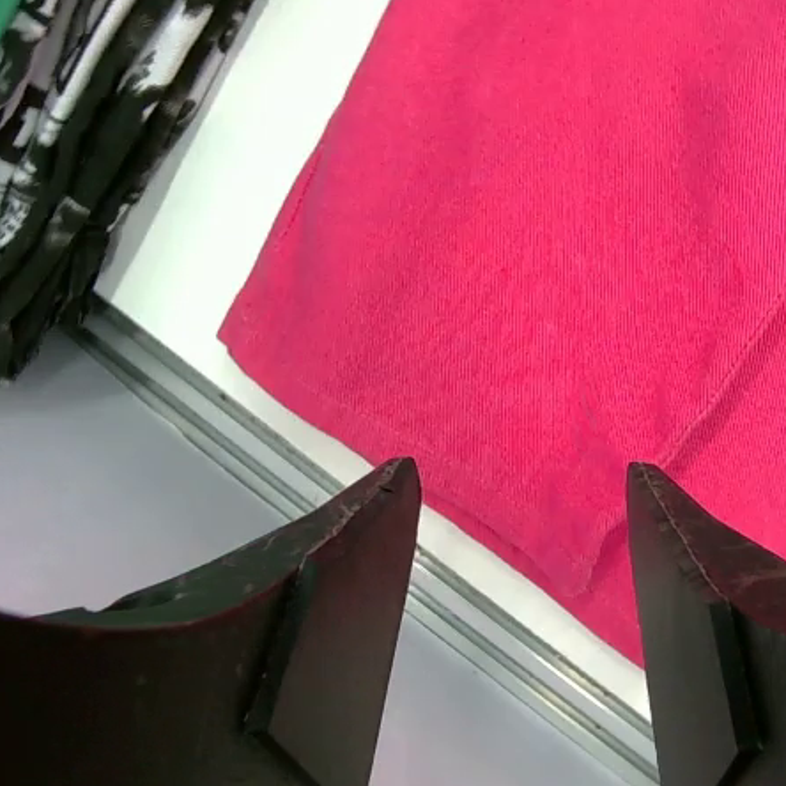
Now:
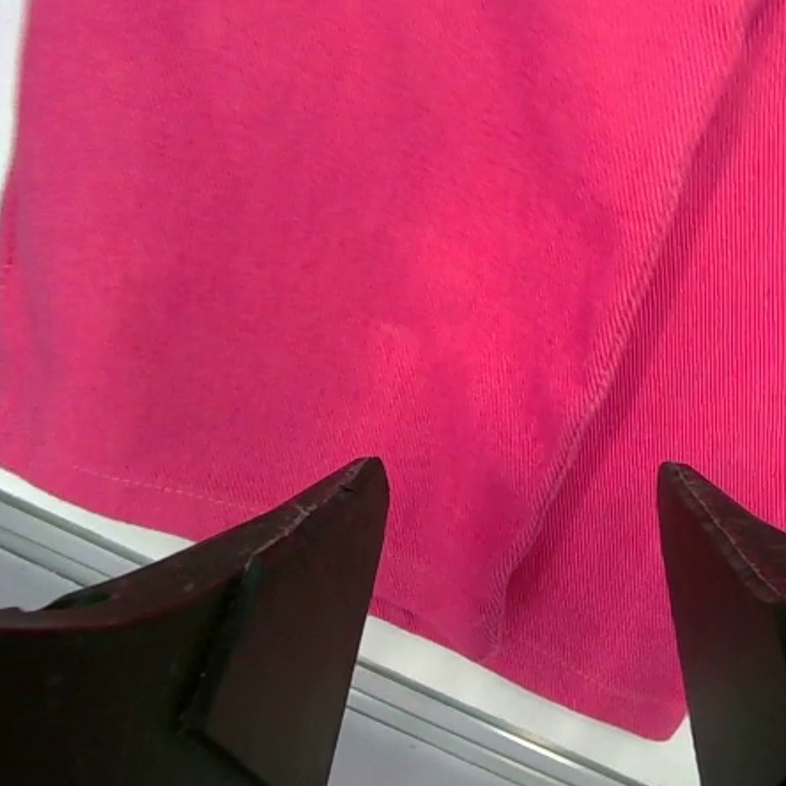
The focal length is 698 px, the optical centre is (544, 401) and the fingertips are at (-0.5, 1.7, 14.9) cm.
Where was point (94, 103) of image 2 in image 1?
[392, 132]
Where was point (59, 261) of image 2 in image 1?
[335, 236]
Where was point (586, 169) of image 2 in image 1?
[732, 240]
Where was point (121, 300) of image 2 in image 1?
[369, 269]
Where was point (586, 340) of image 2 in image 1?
[706, 367]
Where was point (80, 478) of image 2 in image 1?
[304, 394]
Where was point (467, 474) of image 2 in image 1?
[589, 449]
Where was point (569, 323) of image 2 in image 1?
[695, 351]
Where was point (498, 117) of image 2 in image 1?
[672, 189]
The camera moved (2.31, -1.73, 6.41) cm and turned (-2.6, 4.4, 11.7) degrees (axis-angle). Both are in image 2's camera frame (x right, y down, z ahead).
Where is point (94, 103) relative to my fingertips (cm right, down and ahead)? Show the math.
Same point in image 1: (392, 132)
Lens distortion: small
Corrected for the turn = (392, 132) rotated by (2.6, -4.4, -11.7) degrees = (274, 132)
Parallax in x = 274 - 94 = 180 px
Pixels from centre = 274 - 544 = -270 px
Depth = (focal length * move right - pixels from centre * move ahead) / parallax = (698 * 2.31 - (-270) * 6.41) / 180 = (1612.38 - (-1730.7)) / 180 = 3343.08 / 180 = 18.6 cm
Right of the camera ~ -12.2 cm
Down from the camera ~ -8.1 cm
From the fingertips = (right, down, depth) - fingertips = (-12.2, -8.1, 18.6) - (-0.5, 1.7, 14.9) = (-11.7, -9.8, 3.7) cm
Between the fingers? no
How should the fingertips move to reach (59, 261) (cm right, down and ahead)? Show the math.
Same point in image 1: (335, 236)
Lens distortion: small
Corrected for the turn = (335, 236) rotated by (2.6, -4.4, -11.7) degrees = (239, 251)
Parallax in x = 239 - 59 = 180 px
Pixels from centre = 239 - 544 = -305 px
Depth = (focal length * move right - pixels from centre * move ahead) / parallax = (698 * 2.31 - (-305) * 6.41) / 180 = (1612.38 - (-1955.05)) / 180 = 3567.43 / 180 = 19.8 cm
Right of the camera ~ -14.0 cm
Down from the camera ~ -4.0 cm
From the fingertips = (right, down, depth) - fingertips = (-14.0, -4.0, 19.8) - (-0.5, 1.7, 14.9) = (-13.5, -5.7, 4.9) cm
Between the fingers? no
